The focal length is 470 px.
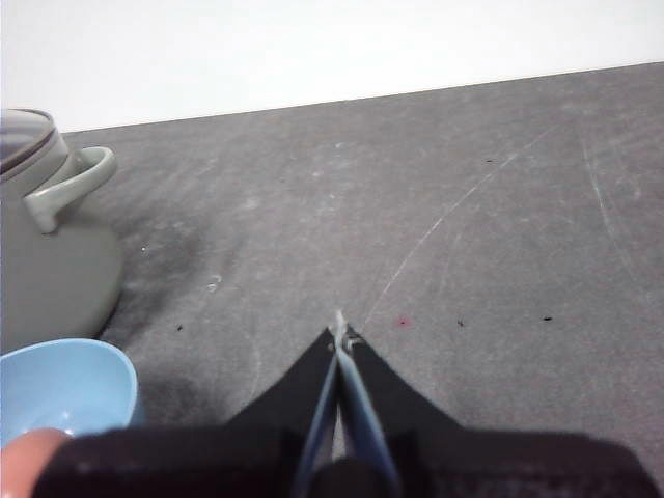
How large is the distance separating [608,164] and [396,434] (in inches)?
17.95

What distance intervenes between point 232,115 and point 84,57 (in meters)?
0.244

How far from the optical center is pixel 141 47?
72.3 centimetres

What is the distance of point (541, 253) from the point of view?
1.137 ft

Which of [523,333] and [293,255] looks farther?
[293,255]

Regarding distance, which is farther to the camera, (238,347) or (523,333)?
(238,347)

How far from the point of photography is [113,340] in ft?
1.099

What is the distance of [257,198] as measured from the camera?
49.6 cm

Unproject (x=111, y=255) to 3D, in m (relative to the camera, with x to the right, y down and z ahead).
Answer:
(-0.161, 0.006, 0.331)

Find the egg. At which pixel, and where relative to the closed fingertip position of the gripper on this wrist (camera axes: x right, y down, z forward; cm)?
[26,457], offset (-14.6, 6.7, 9.2)

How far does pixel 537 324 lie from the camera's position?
11.38 inches

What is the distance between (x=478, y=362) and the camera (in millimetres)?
272

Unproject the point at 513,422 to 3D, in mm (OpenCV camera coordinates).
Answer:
(87, 89, 237)

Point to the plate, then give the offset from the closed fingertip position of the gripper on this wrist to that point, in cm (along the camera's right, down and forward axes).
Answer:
(62, 379), offset (-15.3, 4.3, 13.5)

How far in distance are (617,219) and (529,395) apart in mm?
195

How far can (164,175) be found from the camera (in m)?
0.589

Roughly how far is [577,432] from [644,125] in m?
0.412

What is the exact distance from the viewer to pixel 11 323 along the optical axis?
25.9 centimetres

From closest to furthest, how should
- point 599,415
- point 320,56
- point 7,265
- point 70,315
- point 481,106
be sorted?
point 599,415
point 7,265
point 70,315
point 481,106
point 320,56
